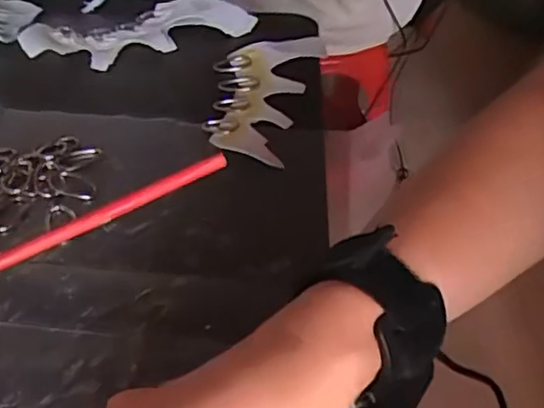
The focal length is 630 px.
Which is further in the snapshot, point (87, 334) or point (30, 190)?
point (30, 190)

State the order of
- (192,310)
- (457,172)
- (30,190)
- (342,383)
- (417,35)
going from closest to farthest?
(342,383) → (457,172) → (192,310) → (30,190) → (417,35)

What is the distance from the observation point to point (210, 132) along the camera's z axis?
0.470 metres

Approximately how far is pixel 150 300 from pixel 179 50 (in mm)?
321

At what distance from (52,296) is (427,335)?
20.6cm

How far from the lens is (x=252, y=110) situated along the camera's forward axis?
494 millimetres

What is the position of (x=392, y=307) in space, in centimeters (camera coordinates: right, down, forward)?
(4.3, 3.7, 22.7)

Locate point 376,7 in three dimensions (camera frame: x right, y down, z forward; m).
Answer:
(0.207, -0.393, 1.277)

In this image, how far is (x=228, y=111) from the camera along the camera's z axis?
49.0cm

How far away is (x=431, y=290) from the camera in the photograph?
238 millimetres

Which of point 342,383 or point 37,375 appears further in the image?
point 37,375

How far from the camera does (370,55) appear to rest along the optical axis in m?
1.398

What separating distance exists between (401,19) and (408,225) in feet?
3.873

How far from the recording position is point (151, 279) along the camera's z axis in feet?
1.145

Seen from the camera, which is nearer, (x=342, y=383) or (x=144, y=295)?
(x=342, y=383)

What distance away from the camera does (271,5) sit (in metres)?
1.374

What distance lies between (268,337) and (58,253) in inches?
7.46

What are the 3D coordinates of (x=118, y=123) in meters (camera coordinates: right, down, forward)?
(-0.121, -0.063, 0.488)

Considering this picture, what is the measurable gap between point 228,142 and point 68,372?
0.207 m

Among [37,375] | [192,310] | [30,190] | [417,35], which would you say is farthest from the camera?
[417,35]

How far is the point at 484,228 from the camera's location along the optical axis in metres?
0.259

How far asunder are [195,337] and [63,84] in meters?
0.321

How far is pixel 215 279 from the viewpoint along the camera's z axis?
0.352 meters
